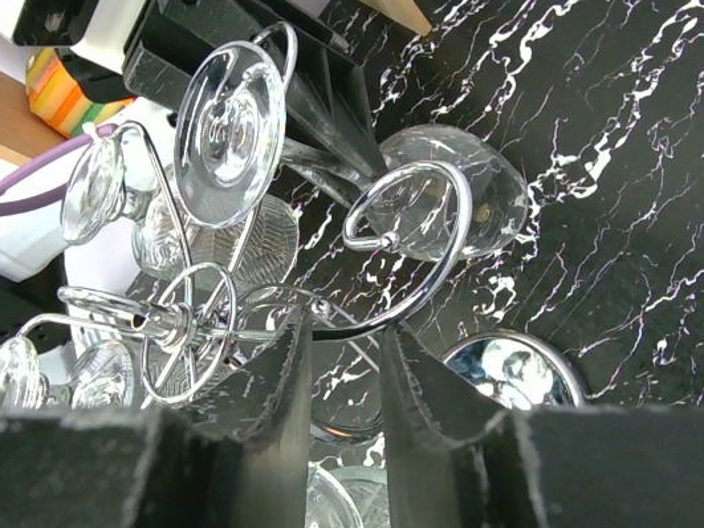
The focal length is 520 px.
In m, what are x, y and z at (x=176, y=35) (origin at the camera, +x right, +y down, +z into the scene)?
(-0.078, -0.102, 0.228)

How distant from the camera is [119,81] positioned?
0.312 meters

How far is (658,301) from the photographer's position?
39.7 centimetres

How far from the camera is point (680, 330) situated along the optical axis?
1.253 feet

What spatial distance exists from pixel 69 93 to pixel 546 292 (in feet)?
1.756

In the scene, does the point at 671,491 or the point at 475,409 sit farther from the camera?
the point at 475,409

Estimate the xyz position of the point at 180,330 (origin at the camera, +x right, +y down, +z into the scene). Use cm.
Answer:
(-6.4, 2.5, 19.5)

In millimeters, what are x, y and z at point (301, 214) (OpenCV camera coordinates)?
(-65, -64, 674)

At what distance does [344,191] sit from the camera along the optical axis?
242 mm

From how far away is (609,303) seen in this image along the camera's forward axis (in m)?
0.419

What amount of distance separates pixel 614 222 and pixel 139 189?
0.373 metres

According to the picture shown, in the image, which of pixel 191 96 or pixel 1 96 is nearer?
pixel 191 96

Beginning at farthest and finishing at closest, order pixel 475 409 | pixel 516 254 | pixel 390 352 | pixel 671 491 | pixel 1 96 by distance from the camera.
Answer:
pixel 1 96, pixel 516 254, pixel 390 352, pixel 475 409, pixel 671 491

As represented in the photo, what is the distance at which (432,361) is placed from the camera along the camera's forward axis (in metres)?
0.102

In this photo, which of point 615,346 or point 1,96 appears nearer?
point 615,346

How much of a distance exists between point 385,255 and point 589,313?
0.221 meters

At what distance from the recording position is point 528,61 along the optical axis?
0.542m

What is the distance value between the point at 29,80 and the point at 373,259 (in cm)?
45.3

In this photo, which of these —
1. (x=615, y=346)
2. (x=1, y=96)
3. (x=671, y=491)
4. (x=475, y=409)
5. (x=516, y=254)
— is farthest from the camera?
(x=1, y=96)

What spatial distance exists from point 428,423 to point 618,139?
0.468m

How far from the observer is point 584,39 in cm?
51.1

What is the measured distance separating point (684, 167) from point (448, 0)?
37.1 centimetres

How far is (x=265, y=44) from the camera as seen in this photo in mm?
220
